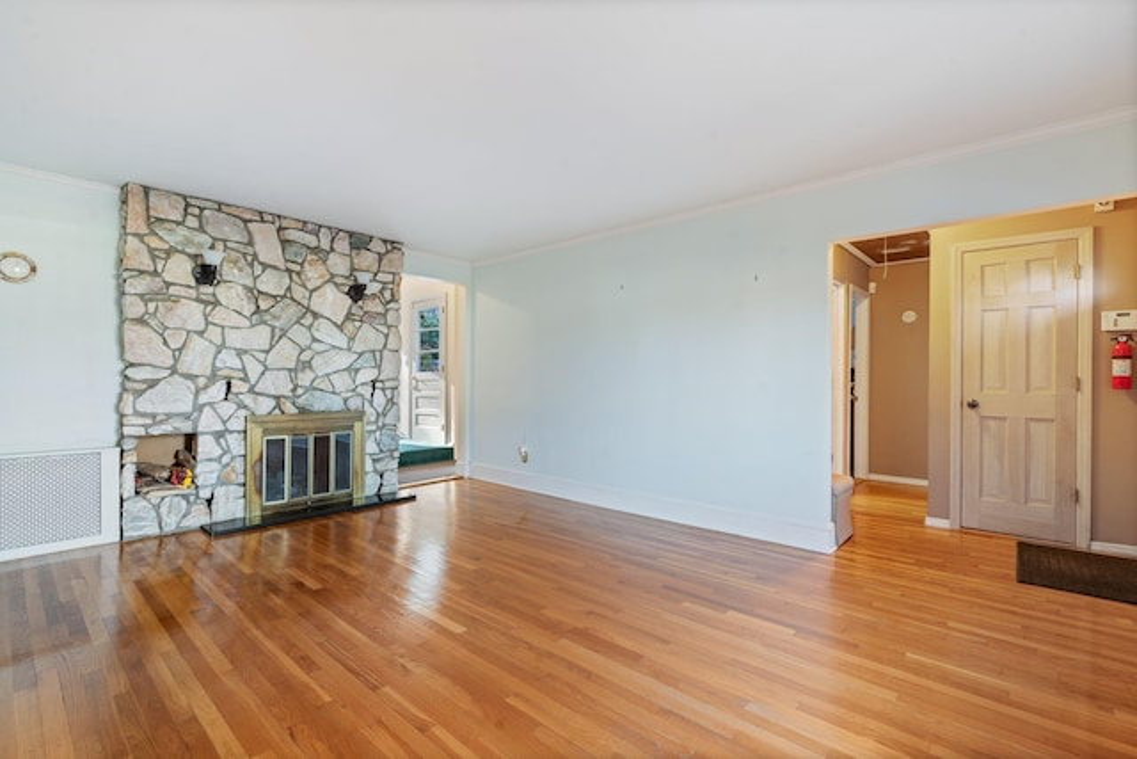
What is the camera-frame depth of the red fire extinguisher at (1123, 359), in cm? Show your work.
Edge pixels: (1122, 335), (1122, 390)
Actual size parallel to the image plane ≈ 37.1 cm
Apparent size = 390 - 335 = 55 px
Focal length ≈ 520 px
Depth = focal length × actual size / apparent size = 520 × 37.1 / 55 = 350.8 cm
